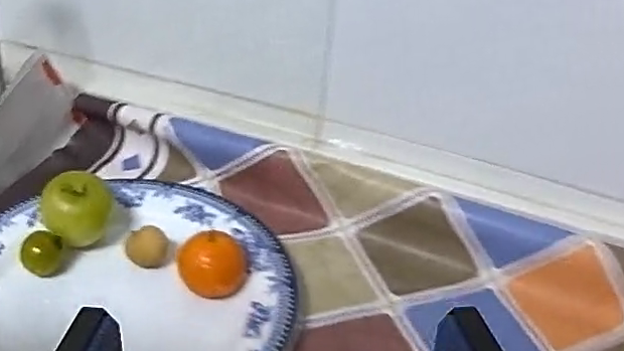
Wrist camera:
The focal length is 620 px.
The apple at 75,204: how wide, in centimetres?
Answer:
4.7
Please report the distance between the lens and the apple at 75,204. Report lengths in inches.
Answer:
14.6
